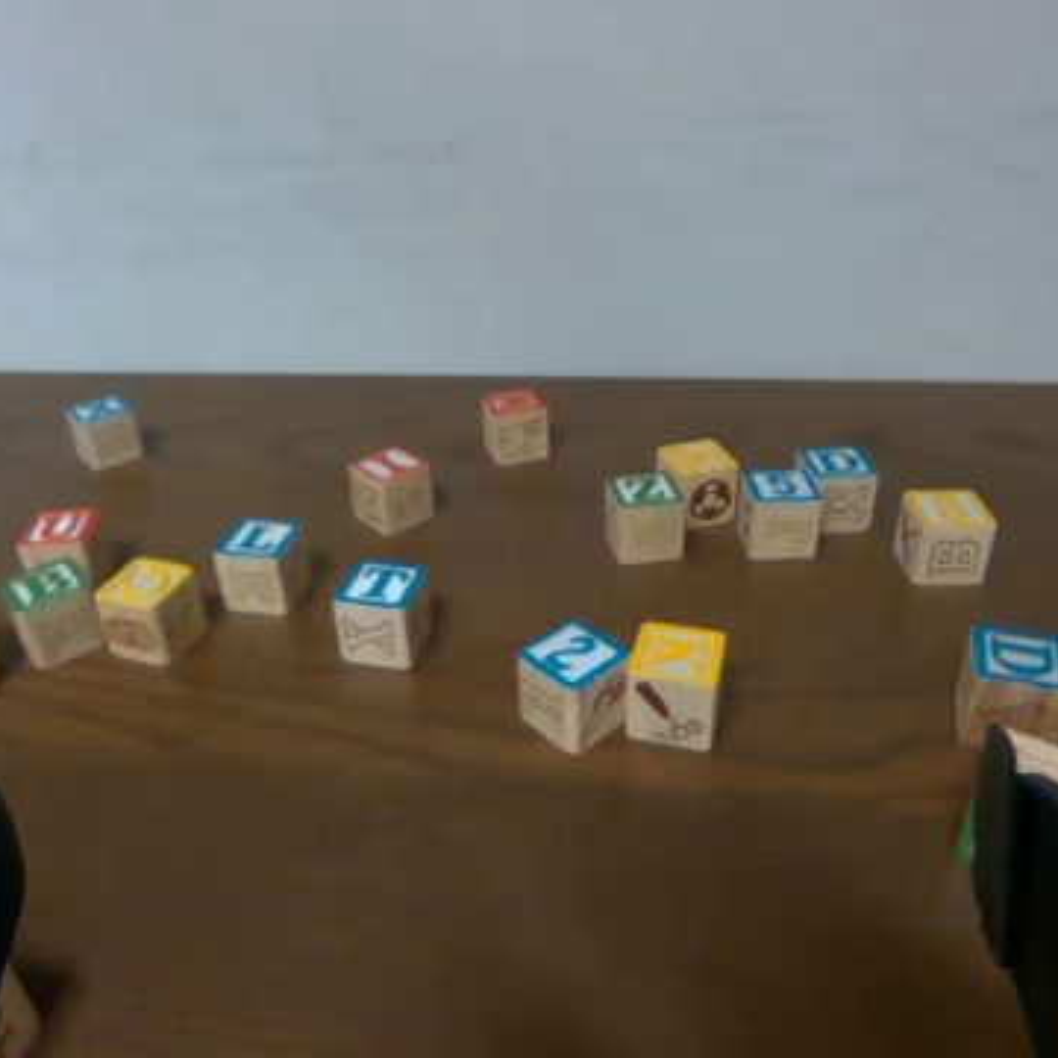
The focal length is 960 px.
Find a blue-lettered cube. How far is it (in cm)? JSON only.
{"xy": [1018, 662], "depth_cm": 32.0}
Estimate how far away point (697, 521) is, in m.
0.457
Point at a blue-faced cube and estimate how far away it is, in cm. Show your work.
Location: (841, 468)
Edge pixels: (837, 448), (837, 530)
Apparent size = 530 - 448 = 82 px
Real size ≈ 3.9 cm
Depth = focal length * real size / apparent size = 960 * 3.9 / 82 = 45.7 cm
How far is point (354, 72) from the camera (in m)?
0.550
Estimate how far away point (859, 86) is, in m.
0.515
